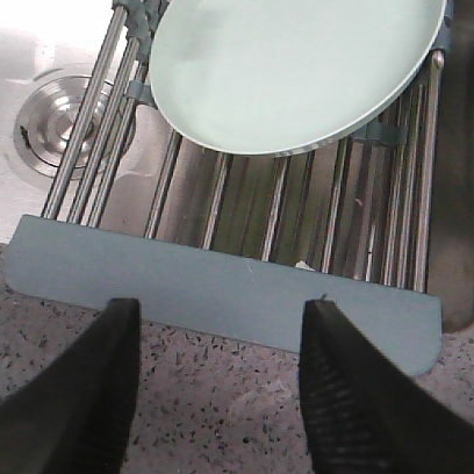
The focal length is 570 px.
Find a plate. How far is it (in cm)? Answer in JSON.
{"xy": [294, 41], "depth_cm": 38.3}
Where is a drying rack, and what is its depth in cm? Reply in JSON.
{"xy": [225, 286], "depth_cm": 24.2}
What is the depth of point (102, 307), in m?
0.244
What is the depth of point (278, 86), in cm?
37.1
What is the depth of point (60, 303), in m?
0.271
